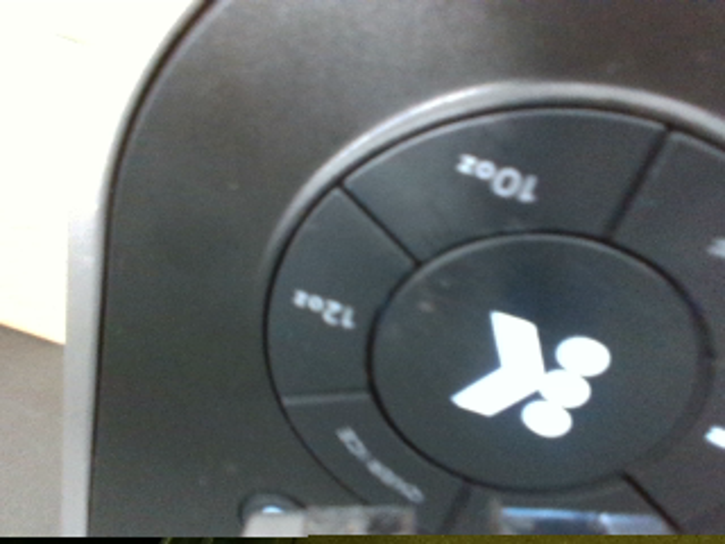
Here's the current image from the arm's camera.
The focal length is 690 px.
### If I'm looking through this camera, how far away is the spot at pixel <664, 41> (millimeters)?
62 mm

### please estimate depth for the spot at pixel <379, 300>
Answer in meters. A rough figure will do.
0.08 m

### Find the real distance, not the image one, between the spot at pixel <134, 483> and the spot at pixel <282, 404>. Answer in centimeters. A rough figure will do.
3 cm

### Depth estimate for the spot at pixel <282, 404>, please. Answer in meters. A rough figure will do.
0.09 m

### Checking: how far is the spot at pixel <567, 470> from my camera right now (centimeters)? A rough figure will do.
9 cm

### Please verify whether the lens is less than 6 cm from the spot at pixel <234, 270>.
No

